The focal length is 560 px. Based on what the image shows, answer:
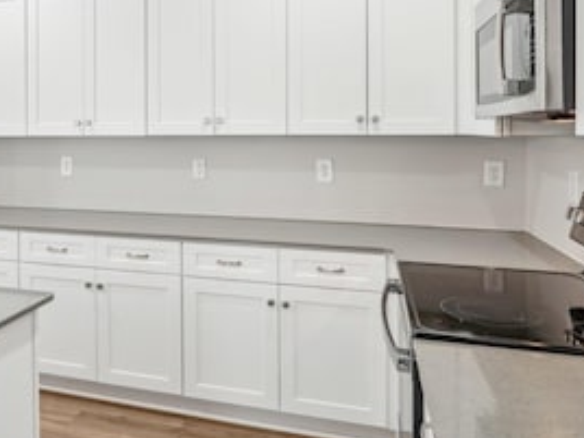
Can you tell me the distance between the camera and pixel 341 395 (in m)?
2.67

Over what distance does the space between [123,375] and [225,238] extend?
2.88 ft

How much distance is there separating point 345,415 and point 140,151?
1716 mm

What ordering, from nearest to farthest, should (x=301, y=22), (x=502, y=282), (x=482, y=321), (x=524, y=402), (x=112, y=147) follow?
(x=524, y=402) → (x=482, y=321) → (x=502, y=282) → (x=301, y=22) → (x=112, y=147)

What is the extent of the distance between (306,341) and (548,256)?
3.36ft

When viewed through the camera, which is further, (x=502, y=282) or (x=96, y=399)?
(x=96, y=399)

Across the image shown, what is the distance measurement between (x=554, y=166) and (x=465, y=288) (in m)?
0.94

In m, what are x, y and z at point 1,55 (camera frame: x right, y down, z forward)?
(-1.71, -0.95, 2.94)

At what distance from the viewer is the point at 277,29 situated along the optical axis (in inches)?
106

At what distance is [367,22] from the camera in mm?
2647

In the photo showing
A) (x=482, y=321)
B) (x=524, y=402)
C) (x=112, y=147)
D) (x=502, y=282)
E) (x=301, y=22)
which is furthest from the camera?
(x=112, y=147)

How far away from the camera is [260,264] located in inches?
104

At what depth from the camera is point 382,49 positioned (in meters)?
2.66

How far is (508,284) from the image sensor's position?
1995mm

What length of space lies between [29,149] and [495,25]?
2.76 metres

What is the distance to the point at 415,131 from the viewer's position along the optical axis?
2.71m

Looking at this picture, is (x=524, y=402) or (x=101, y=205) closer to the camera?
(x=524, y=402)

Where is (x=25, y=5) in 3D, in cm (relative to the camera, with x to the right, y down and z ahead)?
(-153, -122, 286)

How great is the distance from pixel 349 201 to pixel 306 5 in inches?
41.0

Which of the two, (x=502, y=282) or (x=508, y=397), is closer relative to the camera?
(x=508, y=397)

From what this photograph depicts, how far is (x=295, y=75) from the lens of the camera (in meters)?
2.73

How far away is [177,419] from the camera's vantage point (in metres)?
2.83

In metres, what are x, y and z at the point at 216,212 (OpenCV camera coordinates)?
(-0.44, -0.05, 3.18)
